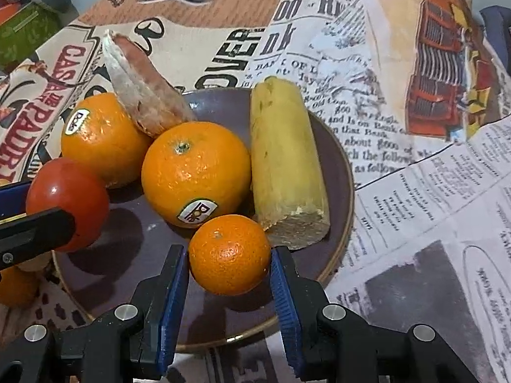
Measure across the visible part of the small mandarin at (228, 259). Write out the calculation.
Physical span ≈ 3.2 cm
Endpoints: (225, 295), (233, 214)
Apparent span = sqrt((233 - 225)^2 + (295 - 214)^2) = 81 px
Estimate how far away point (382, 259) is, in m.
0.147
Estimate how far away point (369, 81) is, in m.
0.230
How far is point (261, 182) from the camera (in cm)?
15.0
